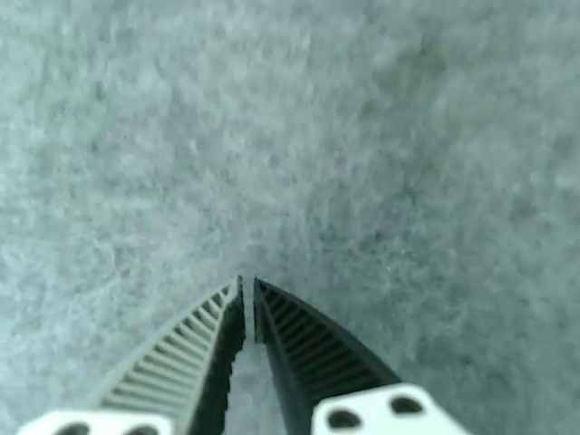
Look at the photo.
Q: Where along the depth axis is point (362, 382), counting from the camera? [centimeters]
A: 8.3cm.
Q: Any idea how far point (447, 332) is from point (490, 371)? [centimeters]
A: That's roughly 1.9cm.
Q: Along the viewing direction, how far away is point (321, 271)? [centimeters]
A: Somewhere near 13.4cm.
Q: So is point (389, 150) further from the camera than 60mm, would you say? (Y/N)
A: Y
